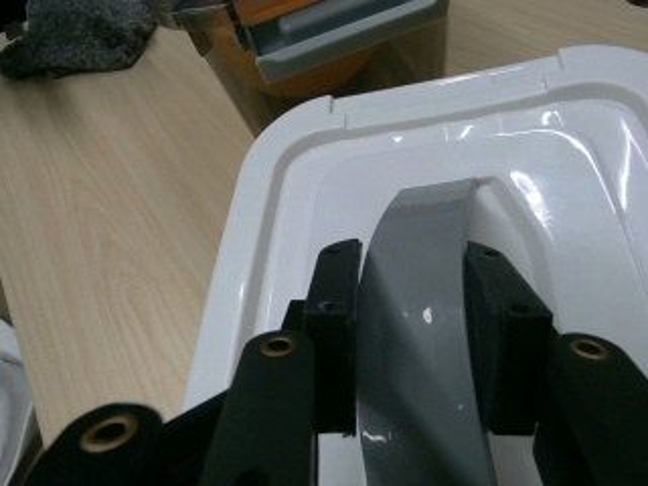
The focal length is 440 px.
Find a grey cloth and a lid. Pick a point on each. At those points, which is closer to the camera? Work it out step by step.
Grey cloth: at (86, 35), depth ~ 42.6 cm
Lid: at (622, 209), depth ~ 12.6 cm
Depths: 12.6 < 42.6
Answer: lid
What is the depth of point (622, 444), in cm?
4.9
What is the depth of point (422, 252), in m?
0.09
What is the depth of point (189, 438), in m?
0.06
